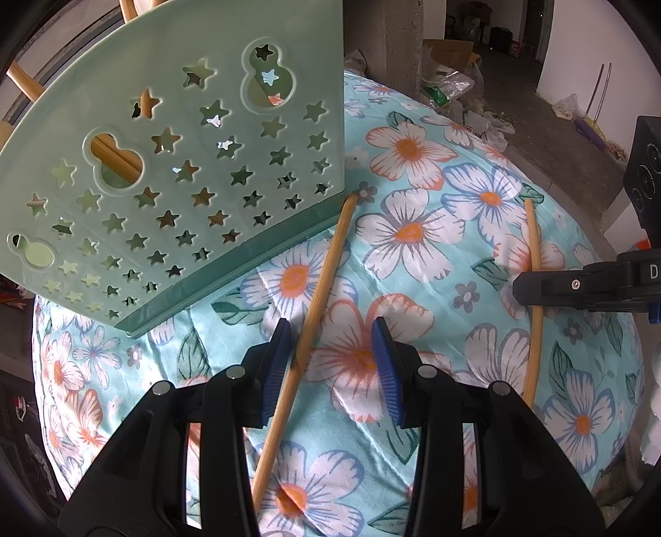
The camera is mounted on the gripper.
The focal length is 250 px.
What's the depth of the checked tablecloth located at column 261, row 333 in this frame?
I can't answer that: there isn't a checked tablecloth in the photo.

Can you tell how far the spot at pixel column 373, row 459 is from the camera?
9.0 cm

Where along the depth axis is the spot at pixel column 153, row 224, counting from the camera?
8.7 cm

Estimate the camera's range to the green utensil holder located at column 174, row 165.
7.3 cm

